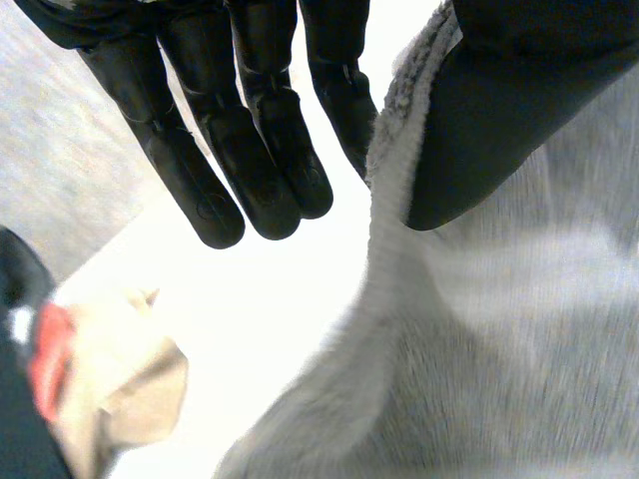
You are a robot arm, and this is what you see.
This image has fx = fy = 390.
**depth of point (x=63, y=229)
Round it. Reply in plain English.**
The distance from the camera to point (x=63, y=229) is 58 cm.

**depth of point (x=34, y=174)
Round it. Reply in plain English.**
The distance from the camera to point (x=34, y=174) is 54 cm.

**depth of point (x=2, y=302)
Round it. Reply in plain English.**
The distance from the camera to point (x=2, y=302) is 36 cm.

